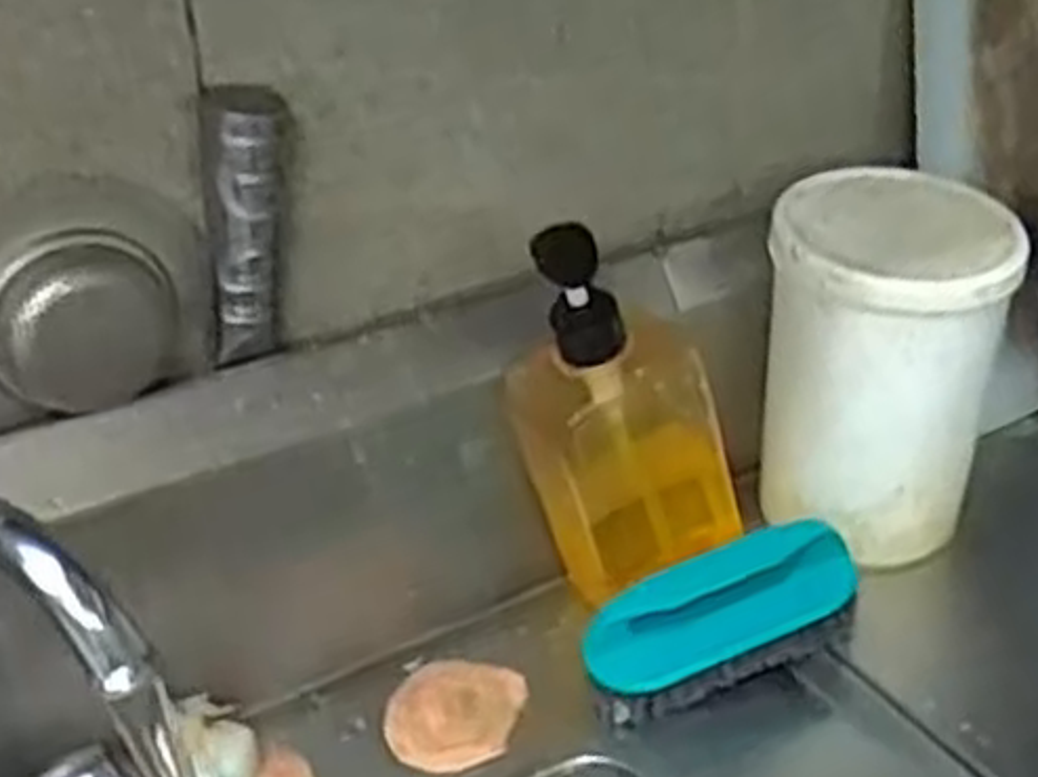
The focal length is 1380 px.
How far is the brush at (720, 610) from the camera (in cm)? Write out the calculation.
Edge pixels: (585, 675), (853, 560)
Real span across the line of sight ≈ 13.6 cm
Span in pixels = √((853 − 585)² + (675 − 560)²) = 292 px
Distance = focal length × real span / span in pixels = 1380 × 13.6 / 292 = 64.3 cm
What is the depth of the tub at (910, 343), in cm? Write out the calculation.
Edge pixels: (964, 182), (857, 564)
Real span across the line of sight ≈ 19.8 cm
Span in pixels = √((964 − 857)² + (564 − 182)²) = 397 px
Distance = focal length × real span / span in pixels = 1380 × 19.8 / 397 = 68.8 cm
